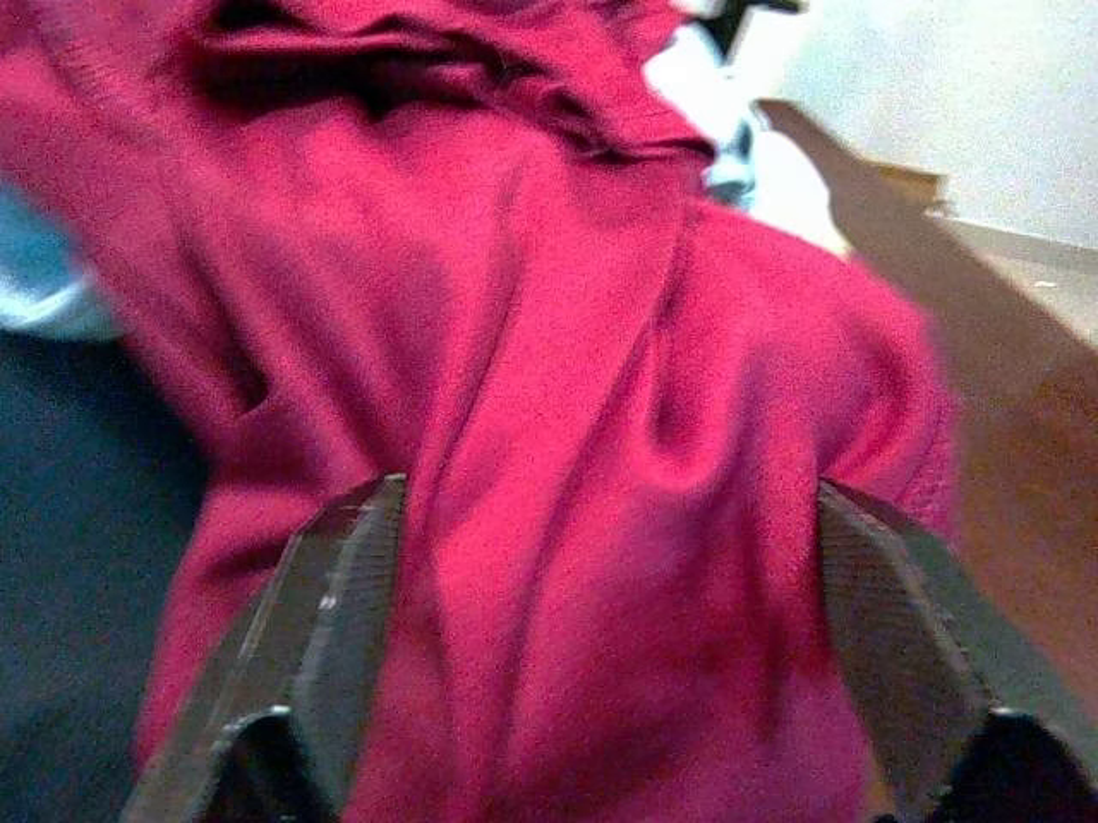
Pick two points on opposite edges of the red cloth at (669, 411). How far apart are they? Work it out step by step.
Actual size ≈ 13.1 cm
Edge pixels: (180, 411), (944, 411)
Size in pixels = 944 - 180 = 764 px
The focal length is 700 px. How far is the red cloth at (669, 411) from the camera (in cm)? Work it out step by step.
Depth = focal length · actual size / size in pixels = 700 · 13.1 / 764 = 12.0 cm
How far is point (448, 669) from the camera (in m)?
0.090
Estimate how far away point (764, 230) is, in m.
0.136
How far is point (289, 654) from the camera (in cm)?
6.9
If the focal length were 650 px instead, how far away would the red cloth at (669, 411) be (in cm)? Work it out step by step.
Depth = focal length · actual size / size in pixels = 650 · 13.1 / 764 = 11.1 cm
